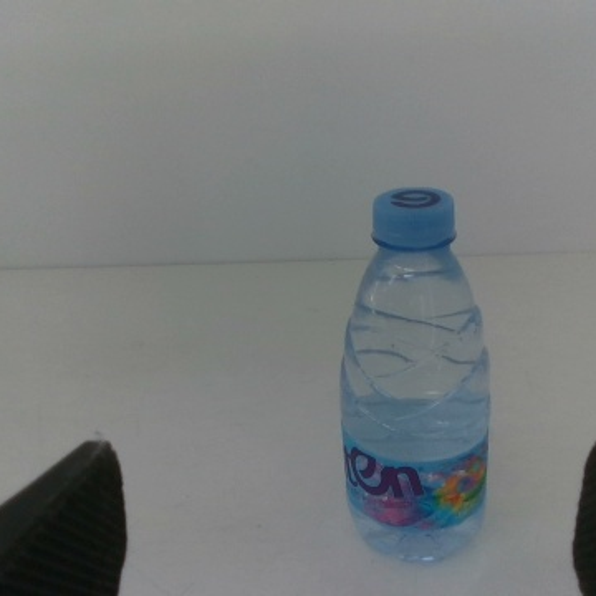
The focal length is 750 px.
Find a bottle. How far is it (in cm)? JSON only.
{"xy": [416, 398], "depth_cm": 29.9}
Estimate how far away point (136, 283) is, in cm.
62.4
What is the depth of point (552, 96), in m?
0.565
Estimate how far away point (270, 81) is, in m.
0.572
